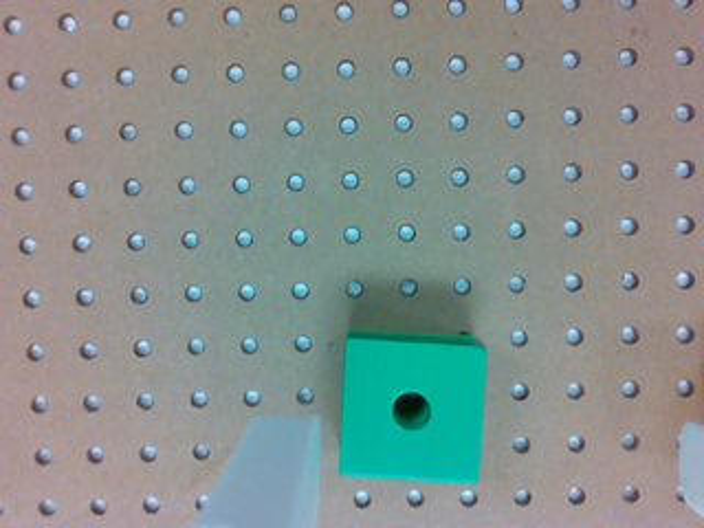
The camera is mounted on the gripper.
Question: If I'm looking through this camera, how far away is pixel [97, 381]? In m, please. A rough figure will do.
Answer: 0.32

Question: How far is pixel [663, 368] from me, looking through this camera? In m, please. A rough figure will do.
Answer: 0.31

Question: depth from camera for pixel [328, 93]
In m, please. A rough figure will do.
Answer: 0.31

Question: How far off is pixel [606, 425] from whoever took this picture? In m, please. A rough figure will do.
Answer: 0.32

Question: For this image, determine the depth of pixel [20, 348]. In m, please. A rough figure will do.
Answer: 0.32

Question: How far does pixel [467, 34] lie from the point of view of this shot? In m, please. A rough figure will do.
Answer: 0.30

Question: Where along the depth axis is pixel [482, 69], counting from the camera? In m, please. A rough figure will do.
Answer: 0.31

